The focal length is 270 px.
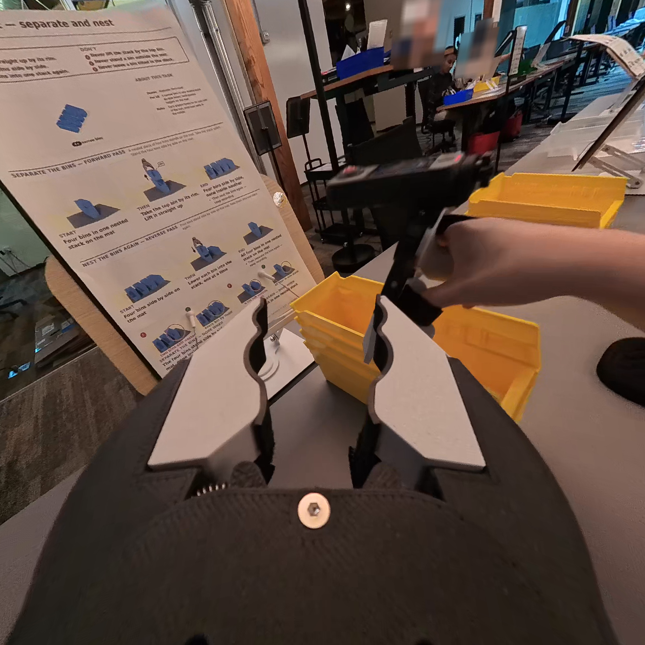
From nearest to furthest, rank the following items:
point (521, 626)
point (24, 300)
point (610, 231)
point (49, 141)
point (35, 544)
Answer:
point (521, 626) < point (610, 231) < point (49, 141) < point (35, 544) < point (24, 300)

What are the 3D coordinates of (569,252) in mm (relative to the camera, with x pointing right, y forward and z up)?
(155, 170, 44)

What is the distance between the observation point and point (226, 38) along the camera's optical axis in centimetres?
350.7

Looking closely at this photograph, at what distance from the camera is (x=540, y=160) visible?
1.263m

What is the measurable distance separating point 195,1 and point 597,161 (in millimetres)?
4690

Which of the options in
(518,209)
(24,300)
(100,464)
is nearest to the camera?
(100,464)

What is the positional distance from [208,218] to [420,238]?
310 mm

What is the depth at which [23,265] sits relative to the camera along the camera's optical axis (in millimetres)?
4757

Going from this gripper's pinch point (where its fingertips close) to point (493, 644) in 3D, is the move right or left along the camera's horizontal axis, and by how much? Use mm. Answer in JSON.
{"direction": "right", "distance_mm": 24}

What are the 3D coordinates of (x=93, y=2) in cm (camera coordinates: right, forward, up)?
(-213.6, 252.2, 298.5)

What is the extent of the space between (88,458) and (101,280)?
5.338 feet

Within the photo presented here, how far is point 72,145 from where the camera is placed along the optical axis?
310 millimetres

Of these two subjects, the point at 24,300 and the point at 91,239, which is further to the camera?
the point at 24,300

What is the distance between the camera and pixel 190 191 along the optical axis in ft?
1.240

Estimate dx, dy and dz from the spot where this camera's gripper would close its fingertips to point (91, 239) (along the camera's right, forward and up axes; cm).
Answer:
(-27.5, 16.9, 8.4)

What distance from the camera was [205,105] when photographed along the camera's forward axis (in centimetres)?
38.8

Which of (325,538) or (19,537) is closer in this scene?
(325,538)

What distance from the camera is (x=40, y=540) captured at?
0.398 metres

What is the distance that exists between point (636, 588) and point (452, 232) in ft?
1.173

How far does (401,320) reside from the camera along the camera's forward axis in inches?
4.38

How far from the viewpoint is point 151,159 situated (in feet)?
1.157

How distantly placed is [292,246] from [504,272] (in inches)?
13.56

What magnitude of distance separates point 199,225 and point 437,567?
0.430 metres

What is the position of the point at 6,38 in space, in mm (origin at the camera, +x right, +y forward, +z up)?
(-329, 282, 296)

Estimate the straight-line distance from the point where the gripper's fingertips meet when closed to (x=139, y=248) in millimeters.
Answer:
316

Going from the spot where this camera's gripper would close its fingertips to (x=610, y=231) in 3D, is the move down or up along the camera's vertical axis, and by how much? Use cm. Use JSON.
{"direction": "up", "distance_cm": 4.3}
